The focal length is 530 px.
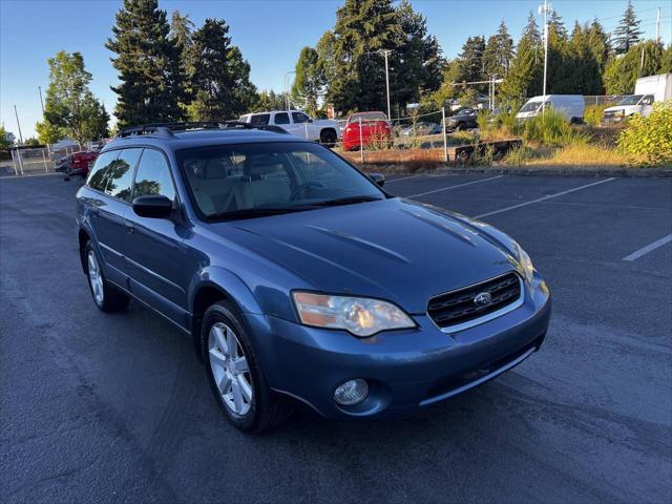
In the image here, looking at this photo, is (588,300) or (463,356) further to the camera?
(588,300)

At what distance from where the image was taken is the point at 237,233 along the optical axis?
9.95ft

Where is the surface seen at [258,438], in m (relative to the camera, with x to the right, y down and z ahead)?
(-0.42, 1.02, 2.87)

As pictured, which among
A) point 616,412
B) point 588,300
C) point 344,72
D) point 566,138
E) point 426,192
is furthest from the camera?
point 344,72

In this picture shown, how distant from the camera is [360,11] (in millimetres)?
44656

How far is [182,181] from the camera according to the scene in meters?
3.52

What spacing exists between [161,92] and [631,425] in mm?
49651

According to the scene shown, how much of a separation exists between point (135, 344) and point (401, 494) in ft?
8.91

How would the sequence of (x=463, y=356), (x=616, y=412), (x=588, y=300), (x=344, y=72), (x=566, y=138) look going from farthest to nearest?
(x=344, y=72) → (x=566, y=138) → (x=588, y=300) → (x=616, y=412) → (x=463, y=356)

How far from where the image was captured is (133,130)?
5113mm

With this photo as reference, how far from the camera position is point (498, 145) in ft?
51.6

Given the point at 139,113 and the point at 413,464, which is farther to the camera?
the point at 139,113

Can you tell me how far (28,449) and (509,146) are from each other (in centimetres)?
1545

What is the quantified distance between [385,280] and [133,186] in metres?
2.59

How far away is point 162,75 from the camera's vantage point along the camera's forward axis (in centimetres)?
4712

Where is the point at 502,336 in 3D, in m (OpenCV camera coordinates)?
(0.82, 0.42, 2.59)

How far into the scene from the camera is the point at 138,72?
46656 mm

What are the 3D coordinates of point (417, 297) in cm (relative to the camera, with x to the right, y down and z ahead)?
(38, 21, 246)

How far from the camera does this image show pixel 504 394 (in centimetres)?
318

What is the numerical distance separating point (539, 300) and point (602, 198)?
24.7 feet

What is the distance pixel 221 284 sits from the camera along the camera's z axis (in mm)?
2807

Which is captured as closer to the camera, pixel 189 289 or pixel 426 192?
pixel 189 289

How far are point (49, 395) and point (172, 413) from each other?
3.24 feet
